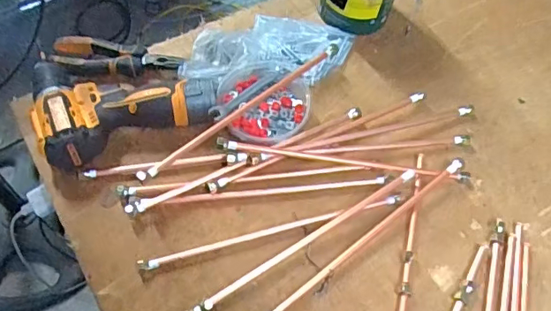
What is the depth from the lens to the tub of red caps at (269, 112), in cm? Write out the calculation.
Edge pixels: (217, 100), (310, 100)
Physical span parallel to the image plane: about 11.6 cm
Span in the image = 310 - 217 = 93 px
Focal length: about 500 px
Depth = focal length * physical span / span in the image = 500 * 11.6 / 93 = 62.4 cm
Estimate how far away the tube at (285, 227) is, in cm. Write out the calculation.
Edge pixels: (139, 266), (401, 198)
Physical span parallel to the image plane: about 30.4 cm
Span in the image = sqrt((401 - 139)^2 + (266 - 198)^2) = 271 px
Depth = focal length * physical span / span in the image = 500 * 30.4 / 271 = 56.1 cm
